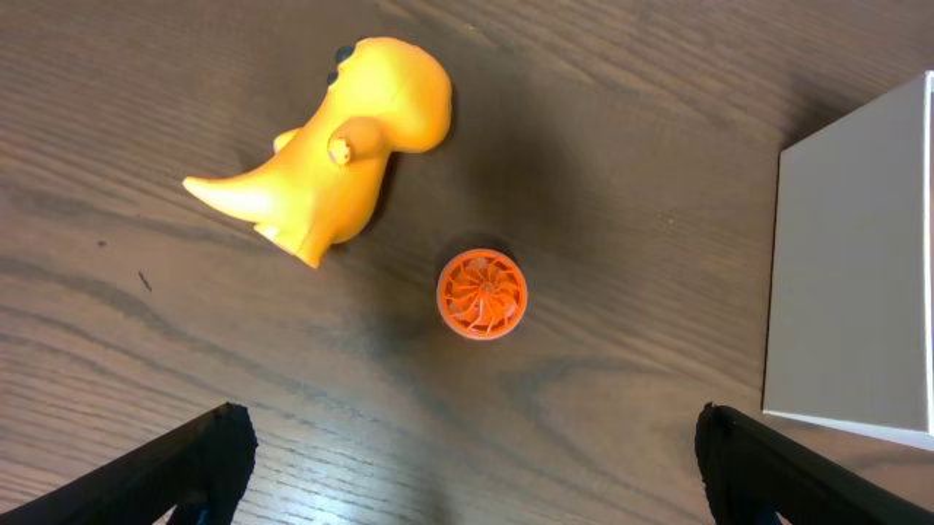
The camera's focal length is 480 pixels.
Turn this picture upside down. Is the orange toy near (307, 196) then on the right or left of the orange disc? Right.
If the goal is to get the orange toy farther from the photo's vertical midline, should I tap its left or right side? Right.
